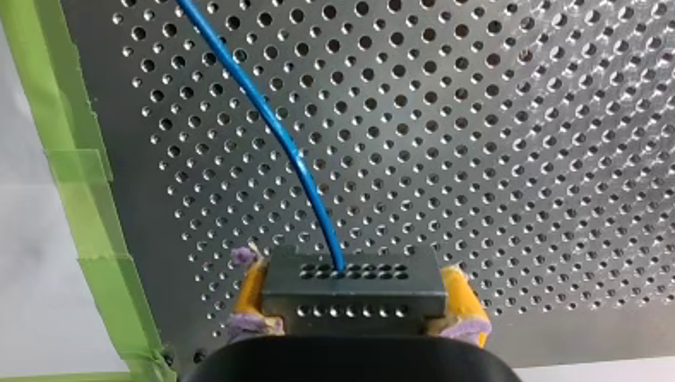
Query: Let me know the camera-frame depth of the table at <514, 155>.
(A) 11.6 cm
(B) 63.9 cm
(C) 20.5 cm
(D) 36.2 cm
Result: D
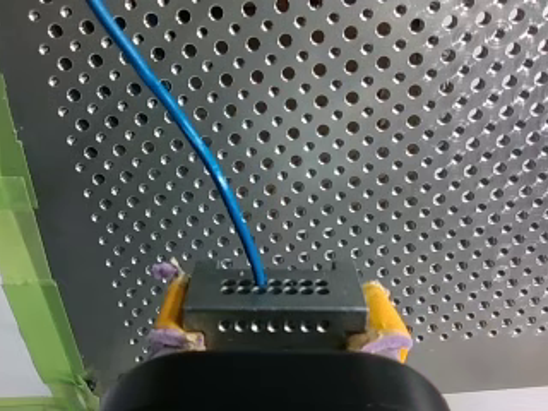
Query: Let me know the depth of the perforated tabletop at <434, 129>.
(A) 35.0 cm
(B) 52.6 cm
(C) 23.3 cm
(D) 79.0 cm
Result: A
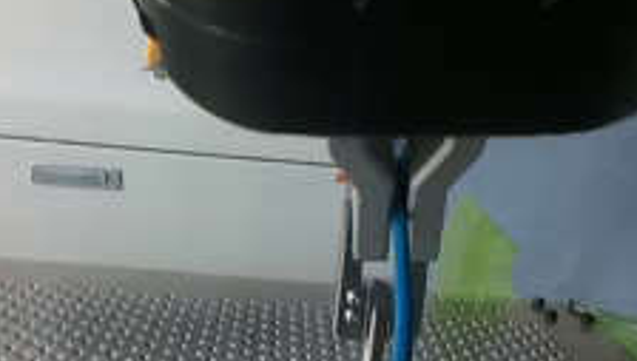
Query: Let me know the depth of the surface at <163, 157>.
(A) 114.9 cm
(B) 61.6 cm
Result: A
